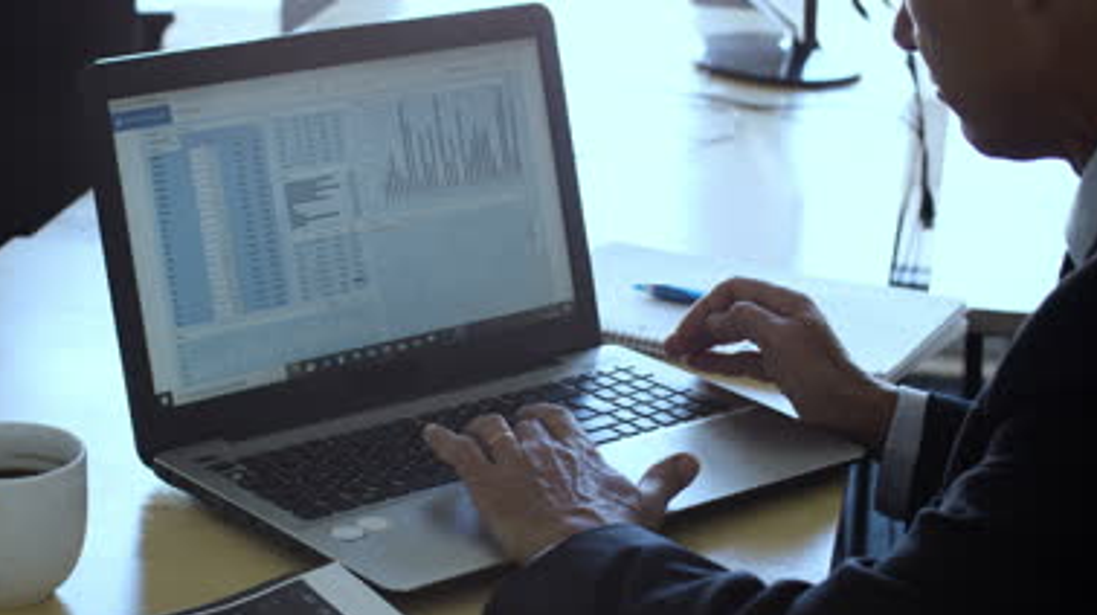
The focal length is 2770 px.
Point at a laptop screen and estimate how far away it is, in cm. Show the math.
Pixel: (340, 219)
Edge pixels: (137, 259), (555, 172)
Apparent size = sqrt((555 - 137)**2 + (259 - 172)**2) = 427 px
Real size ~ 27.3 cm
Depth = focal length * real size / apparent size = 2770 * 27.3 / 427 = 177.1 cm
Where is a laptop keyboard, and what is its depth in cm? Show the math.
Pixel: (416, 465)
Edge pixels: (207, 465), (724, 401)
Apparent size = sqrt((724 - 207)**2 + (465 - 401)**2) = 521 px
Real size ~ 32.1 cm
Depth = focal length * real size / apparent size = 2770 * 32.1 / 521 = 170.7 cm
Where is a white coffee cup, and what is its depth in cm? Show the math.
Pixel: (7, 509)
Edge pixels: (1, 424), (10, 604)
Apparent size = sqrt((10 - 1)**2 + (604 - 424)**2) = 180 px
Real size ~ 10.0 cm
Depth = focal length * real size / apparent size = 2770 * 10.0 / 180 = 153.9 cm
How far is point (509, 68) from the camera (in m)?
1.86
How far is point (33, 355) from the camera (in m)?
1.93
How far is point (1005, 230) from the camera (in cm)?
227.7
